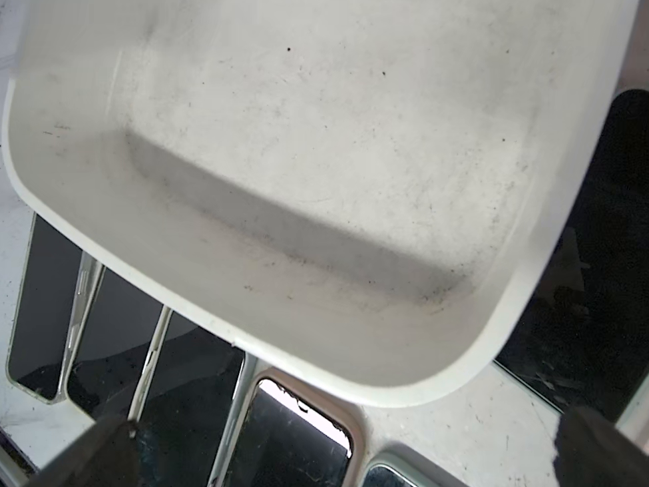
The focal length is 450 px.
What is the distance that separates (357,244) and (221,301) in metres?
0.086

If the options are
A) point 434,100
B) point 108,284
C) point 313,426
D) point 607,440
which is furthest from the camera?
point 108,284

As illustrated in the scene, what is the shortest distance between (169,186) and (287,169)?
10.2cm

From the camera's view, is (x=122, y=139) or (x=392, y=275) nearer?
(x=392, y=275)

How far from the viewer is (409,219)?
10.33 inches

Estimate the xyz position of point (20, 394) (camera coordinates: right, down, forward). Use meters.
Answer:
(-0.263, 0.118, 0.419)

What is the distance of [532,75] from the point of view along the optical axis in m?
0.231

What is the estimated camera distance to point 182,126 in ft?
1.114

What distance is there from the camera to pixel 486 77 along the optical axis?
24.2cm

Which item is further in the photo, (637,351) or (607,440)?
(637,351)

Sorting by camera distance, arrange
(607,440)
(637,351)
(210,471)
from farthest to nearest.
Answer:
1. (210,471)
2. (637,351)
3. (607,440)

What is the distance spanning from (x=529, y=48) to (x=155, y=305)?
0.294 meters

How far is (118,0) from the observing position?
354 mm

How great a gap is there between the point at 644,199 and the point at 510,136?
0.069m

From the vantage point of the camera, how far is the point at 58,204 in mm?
286

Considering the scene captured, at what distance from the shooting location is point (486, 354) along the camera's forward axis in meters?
0.171

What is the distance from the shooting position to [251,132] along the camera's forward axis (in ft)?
1.022

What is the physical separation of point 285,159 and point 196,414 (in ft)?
0.560

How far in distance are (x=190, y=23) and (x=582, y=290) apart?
0.318m

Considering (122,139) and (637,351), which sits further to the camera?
(122,139)

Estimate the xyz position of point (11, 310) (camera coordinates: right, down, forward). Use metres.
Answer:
(-0.284, 0.053, 0.431)

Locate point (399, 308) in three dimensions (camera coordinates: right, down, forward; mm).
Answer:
(43, 33, 261)

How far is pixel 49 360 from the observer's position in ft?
1.297
